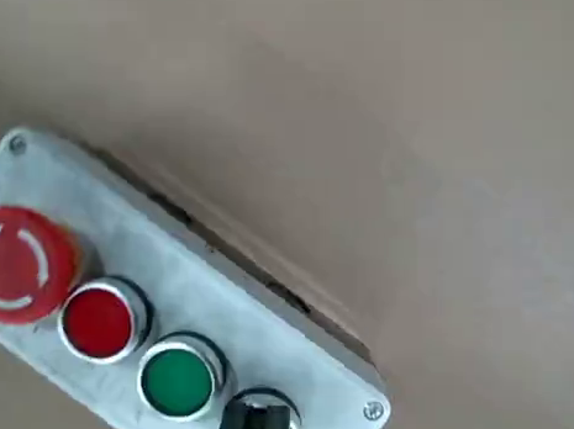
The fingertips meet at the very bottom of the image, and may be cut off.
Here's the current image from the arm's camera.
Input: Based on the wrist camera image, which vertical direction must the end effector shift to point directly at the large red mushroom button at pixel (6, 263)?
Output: Up.
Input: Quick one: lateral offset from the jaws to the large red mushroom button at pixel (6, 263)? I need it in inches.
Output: 3.1 in left.
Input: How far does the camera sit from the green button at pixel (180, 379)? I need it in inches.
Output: 6.1 in.
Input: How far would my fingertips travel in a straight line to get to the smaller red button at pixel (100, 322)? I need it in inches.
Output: 2.5 in.
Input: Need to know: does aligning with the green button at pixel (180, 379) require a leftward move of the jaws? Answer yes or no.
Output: Yes.
